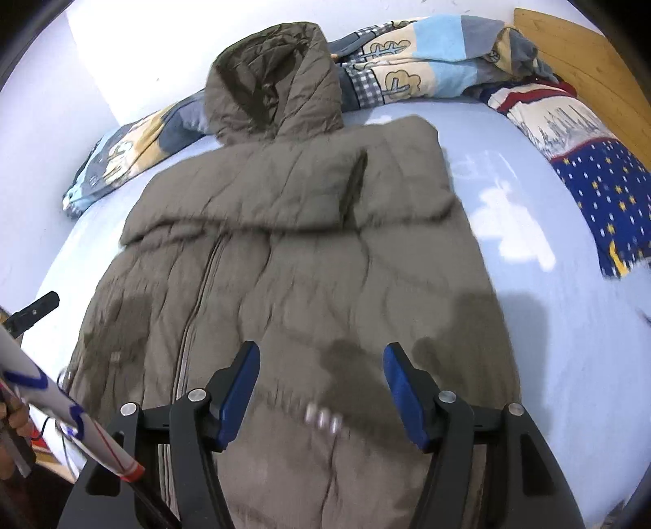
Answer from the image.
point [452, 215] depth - 0.220 m
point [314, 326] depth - 0.187 m
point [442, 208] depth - 0.217 m
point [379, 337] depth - 0.171 m
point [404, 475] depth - 0.118 m
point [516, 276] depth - 0.197 m
